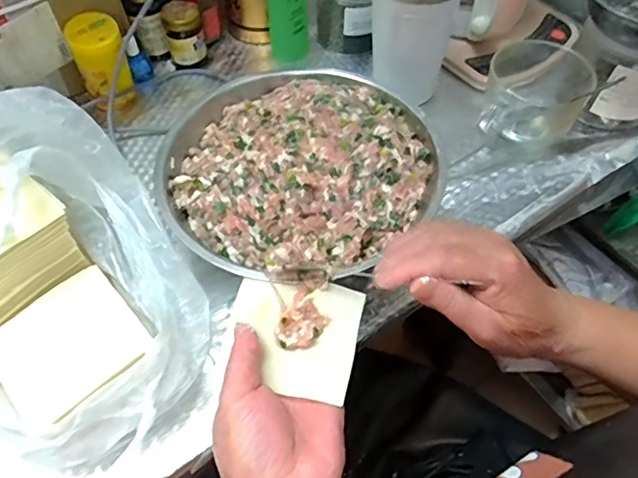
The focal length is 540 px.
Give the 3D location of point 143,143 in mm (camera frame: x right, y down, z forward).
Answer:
(-181, -98, 557)

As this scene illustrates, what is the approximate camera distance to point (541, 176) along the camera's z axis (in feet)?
1.716

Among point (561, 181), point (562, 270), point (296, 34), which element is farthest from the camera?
point (562, 270)

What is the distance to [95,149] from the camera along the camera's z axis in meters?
0.399

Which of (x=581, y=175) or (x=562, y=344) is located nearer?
(x=562, y=344)

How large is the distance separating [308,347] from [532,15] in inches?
22.67

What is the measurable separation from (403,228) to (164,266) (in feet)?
0.622

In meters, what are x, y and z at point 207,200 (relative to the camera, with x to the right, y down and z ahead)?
(-0.088, -0.031, 0.431)

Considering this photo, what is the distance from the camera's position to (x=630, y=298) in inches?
30.47

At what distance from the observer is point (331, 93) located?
480mm

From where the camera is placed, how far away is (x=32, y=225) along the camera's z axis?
372mm

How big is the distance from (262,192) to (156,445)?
0.665 ft

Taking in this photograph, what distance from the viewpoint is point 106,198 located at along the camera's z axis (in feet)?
1.374

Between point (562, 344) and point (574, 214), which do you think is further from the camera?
point (574, 214)

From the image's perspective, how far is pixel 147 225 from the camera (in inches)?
16.41

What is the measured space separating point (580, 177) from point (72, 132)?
45.3cm

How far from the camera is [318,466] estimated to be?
0.979ft

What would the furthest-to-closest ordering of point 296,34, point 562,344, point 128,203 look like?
point 296,34 → point 128,203 → point 562,344

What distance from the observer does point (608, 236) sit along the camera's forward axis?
66.1cm

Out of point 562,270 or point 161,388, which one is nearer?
point 161,388

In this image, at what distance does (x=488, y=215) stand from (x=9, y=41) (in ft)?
1.534

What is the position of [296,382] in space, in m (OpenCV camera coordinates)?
(-0.014, 0.089, 0.343)

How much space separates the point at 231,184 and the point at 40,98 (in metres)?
0.147
